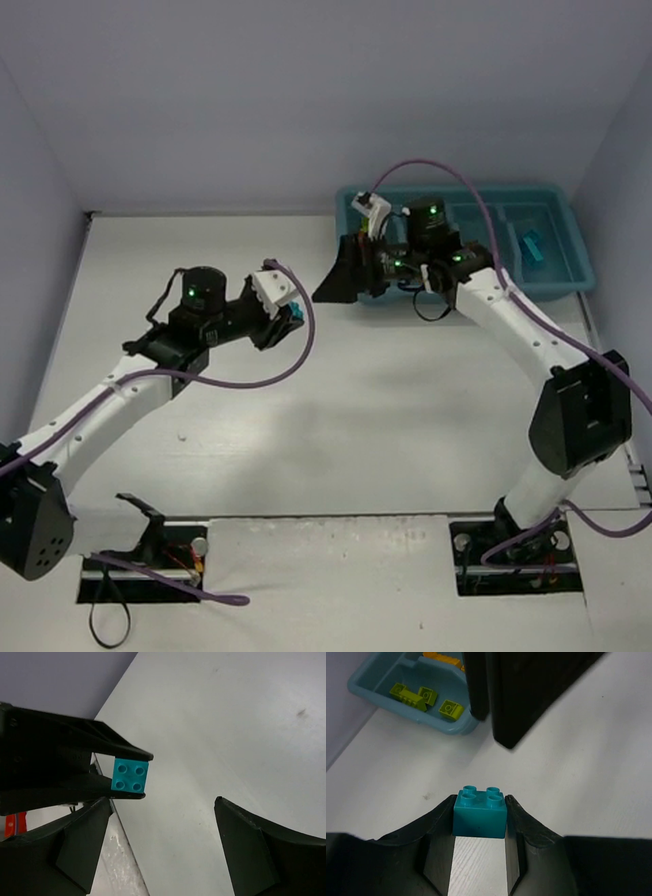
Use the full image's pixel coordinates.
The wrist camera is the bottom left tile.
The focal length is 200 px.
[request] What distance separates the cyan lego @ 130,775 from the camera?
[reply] It's about 19.2cm away.
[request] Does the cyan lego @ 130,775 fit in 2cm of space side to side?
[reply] No
